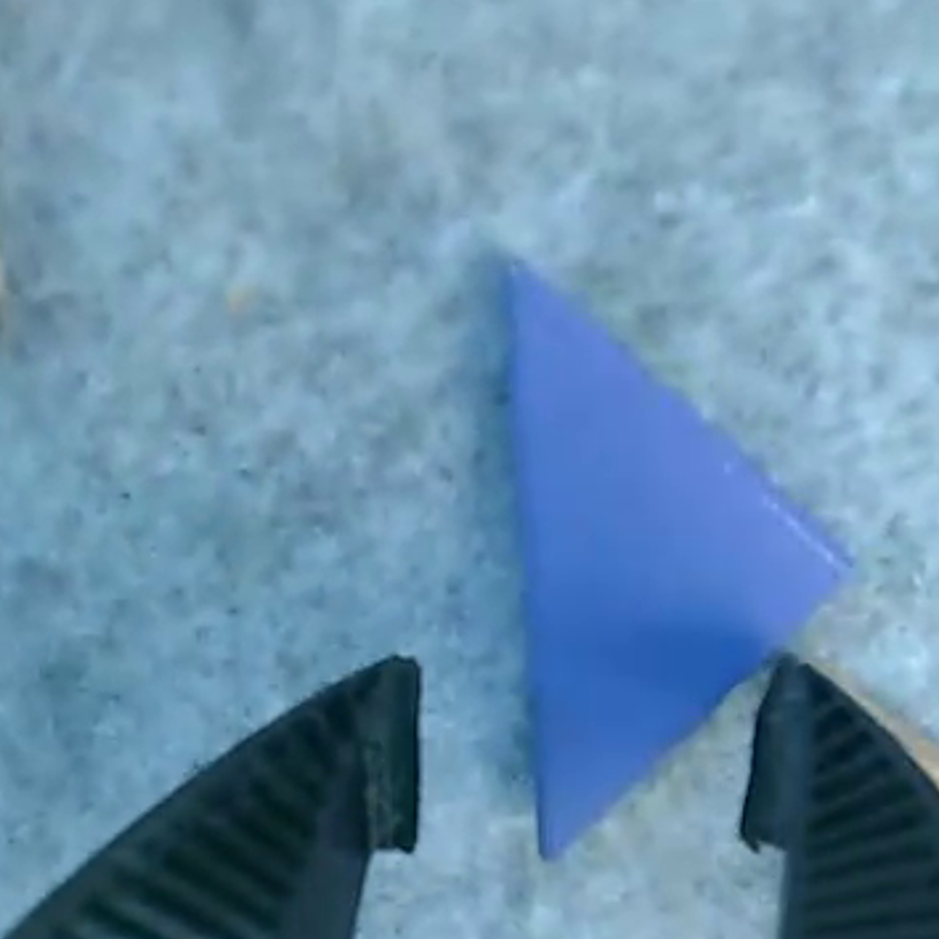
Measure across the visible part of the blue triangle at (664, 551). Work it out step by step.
Real size ≈ 3.2 cm
Opposite edges: (524, 561), (831, 541)
Apparent size = √((831 − 524)² + (561 − 541)²) = 308 px
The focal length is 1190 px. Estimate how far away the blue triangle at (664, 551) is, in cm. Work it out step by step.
Distance = focal length × real size / apparent size = 1190 × 3.2 / 308 = 12.4 cm
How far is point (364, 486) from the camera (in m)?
0.133
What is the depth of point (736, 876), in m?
0.143
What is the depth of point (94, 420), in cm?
13.3
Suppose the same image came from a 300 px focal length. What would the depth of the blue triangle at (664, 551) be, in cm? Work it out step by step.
Distance = focal length × real size / apparent size = 300 × 3.2 / 308 = 3.1 cm
